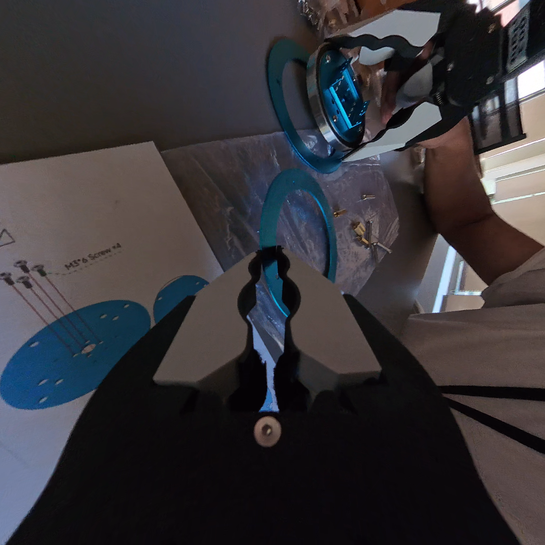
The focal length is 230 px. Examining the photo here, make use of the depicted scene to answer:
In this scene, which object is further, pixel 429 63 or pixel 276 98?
pixel 429 63

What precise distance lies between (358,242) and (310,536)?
26.4 cm

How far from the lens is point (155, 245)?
4.58 inches

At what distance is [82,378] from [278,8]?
0.307 meters

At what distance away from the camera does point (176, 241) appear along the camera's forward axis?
0.407 feet

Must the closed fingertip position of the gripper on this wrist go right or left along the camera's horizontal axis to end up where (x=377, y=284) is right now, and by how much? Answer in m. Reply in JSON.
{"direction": "right", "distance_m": 0.135}

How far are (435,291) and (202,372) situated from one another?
283.8 centimetres

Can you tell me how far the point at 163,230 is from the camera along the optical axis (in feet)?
0.393

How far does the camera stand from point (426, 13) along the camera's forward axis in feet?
0.675

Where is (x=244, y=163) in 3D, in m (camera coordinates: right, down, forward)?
(-0.020, -0.077, 0.161)

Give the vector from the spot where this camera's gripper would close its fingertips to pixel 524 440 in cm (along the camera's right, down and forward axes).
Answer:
(26.9, 19.4, 9.1)

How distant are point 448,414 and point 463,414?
13.25 inches

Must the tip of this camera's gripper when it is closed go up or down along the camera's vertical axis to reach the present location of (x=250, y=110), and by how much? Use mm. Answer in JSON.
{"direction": "up", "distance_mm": 106}

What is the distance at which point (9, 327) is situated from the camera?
3.18 inches

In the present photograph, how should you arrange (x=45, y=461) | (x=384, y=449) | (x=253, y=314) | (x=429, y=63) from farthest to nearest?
1. (x=429, y=63)
2. (x=253, y=314)
3. (x=45, y=461)
4. (x=384, y=449)

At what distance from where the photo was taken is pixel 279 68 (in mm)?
194

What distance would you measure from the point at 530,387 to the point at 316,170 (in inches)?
14.14

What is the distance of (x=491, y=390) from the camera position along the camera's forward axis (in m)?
0.293

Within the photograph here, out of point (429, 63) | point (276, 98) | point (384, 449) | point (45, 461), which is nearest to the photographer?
point (384, 449)

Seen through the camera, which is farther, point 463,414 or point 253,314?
point 463,414

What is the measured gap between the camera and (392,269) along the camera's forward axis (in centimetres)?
33.3

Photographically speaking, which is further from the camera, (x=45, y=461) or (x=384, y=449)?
(x=45, y=461)

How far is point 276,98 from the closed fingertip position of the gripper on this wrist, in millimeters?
134

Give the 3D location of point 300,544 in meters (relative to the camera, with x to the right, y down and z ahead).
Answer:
(0.004, 0.043, 0.036)

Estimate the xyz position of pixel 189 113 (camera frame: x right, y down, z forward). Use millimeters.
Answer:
(-49, -94, 135)

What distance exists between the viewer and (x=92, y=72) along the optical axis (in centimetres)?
10.4

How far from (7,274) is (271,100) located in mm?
199
